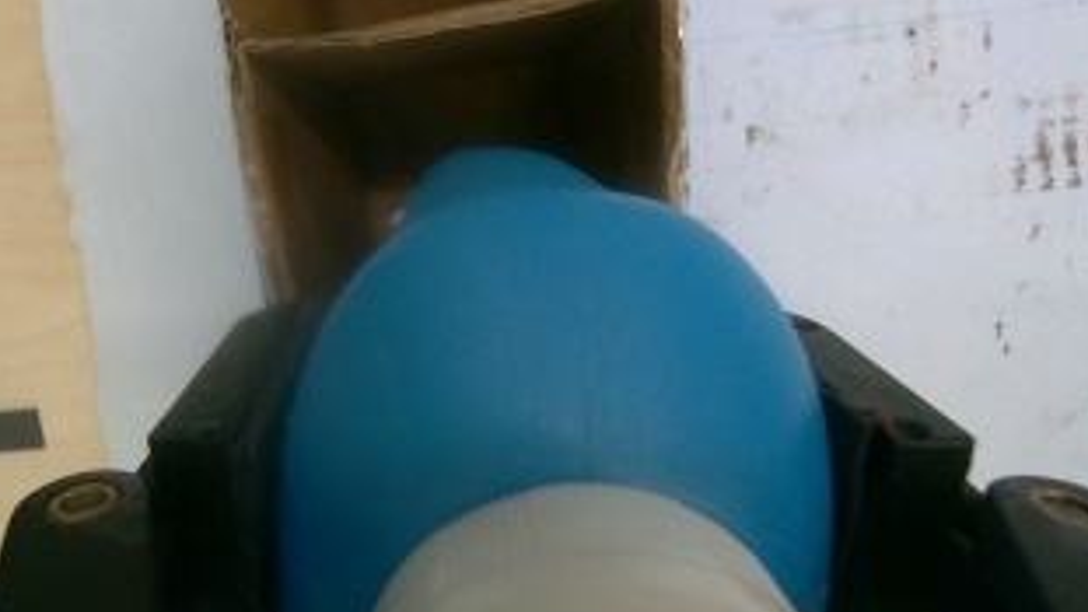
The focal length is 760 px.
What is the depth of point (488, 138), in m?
0.333
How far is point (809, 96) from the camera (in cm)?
32.5
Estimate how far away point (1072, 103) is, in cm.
32.3
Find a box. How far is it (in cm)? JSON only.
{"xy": [449, 15], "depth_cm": 16.8}
